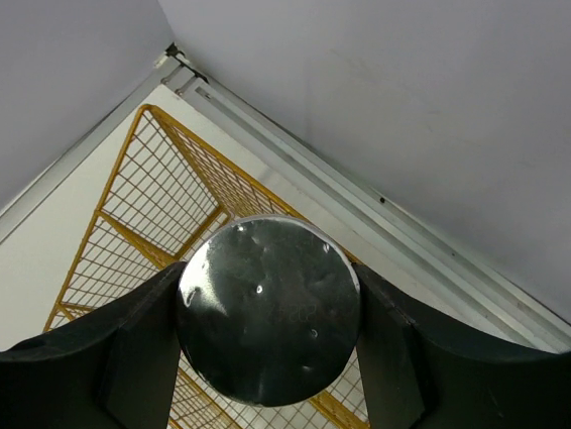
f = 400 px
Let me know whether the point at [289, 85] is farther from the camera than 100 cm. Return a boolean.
False
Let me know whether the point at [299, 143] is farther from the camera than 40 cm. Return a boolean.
True
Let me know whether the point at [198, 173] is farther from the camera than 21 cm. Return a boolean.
True
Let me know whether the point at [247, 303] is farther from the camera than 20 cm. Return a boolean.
False
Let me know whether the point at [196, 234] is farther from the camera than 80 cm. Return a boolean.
False
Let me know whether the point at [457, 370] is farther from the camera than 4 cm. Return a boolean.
True
